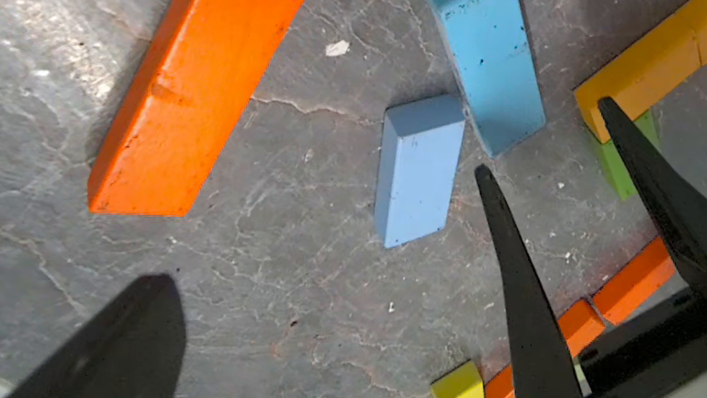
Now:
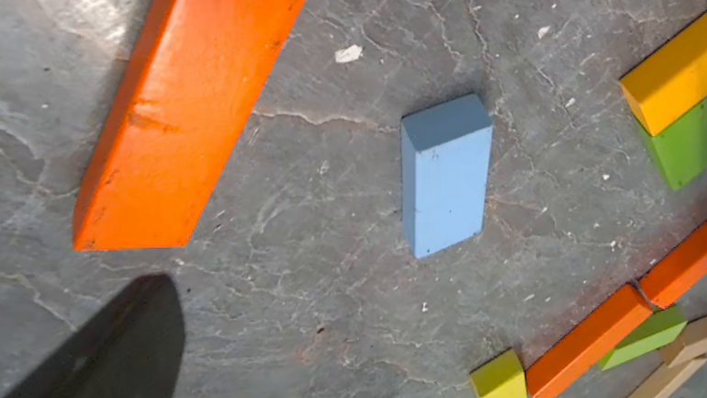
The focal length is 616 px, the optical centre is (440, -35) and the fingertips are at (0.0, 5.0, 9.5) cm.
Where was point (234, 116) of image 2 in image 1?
[239, 94]
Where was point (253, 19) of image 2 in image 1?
[263, 6]
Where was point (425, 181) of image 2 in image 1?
[402, 167]
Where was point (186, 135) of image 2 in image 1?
[196, 108]
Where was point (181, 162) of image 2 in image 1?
[189, 133]
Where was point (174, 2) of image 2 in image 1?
out of view
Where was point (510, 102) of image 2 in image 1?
[476, 105]
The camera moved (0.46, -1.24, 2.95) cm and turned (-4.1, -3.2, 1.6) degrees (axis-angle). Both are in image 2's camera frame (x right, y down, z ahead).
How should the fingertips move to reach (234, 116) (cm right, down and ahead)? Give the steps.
Match in image 1: (239, 94)
Lens distortion: small
Without the rotation = (239, 94) rotated by (4.1, 3.2, -1.6) degrees = (282, 52)
Disparity in y = 52 - 116 = -64 px
Pixels from centre = 52 - (-35) = 87 px
Depth = (focal length * move down - pixels from centre * move ahead) / disparity = (616 * (-1.24) - 87 * 2.95) / (-64) = (-763.84 - 256.65) / (-64) = -1020.49 / (-64) = 15.9 cm
Right of the camera ≈ -5.3 cm
Down from the camera ≈ 3.6 cm
From the fingertips = (right, down, depth) - fingertips = (-5.3, 3.6, 15.9) - (0.0, 5.0, 9.5) = (-5.3, -1.4, 6.4) cm
Between the fingers? no
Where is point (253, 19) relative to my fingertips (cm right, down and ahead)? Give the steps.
Match in image 1: (263, 6)
Lens distortion: small
Without the rotation = (263, 6) rotated by (4.1, 3.2, -1.6) degrees = (301, -34)
Disparity in y = -34 - 19 = -53 px
Pixels from centre = -34 - (-35) = 1 px
Depth = (focal length * move down - pixels from centre * move ahead) / disparity = (616 * (-1.24) - 1 * 2.95) / (-53) = (-763.84 - 2.95) / (-53) = -766.79 / (-53) = 14.5 cm
Right of the camera = (x - centre x) * depth / focal length = (253 - 440) * 14.5 / 616 = -4.4 cm
Down from the camera = (y - centre y) * depth / focal length = (19 - (-35)) * 14.5 / 616 = 1.3 cm
From the fingertips = (right, down, depth) - fingertips = (-4.4, 1.3, 14.5) - (0.0, 5.0, 9.5) = (-4.4, -3.7, 5.0) cm
Between the fingers? no
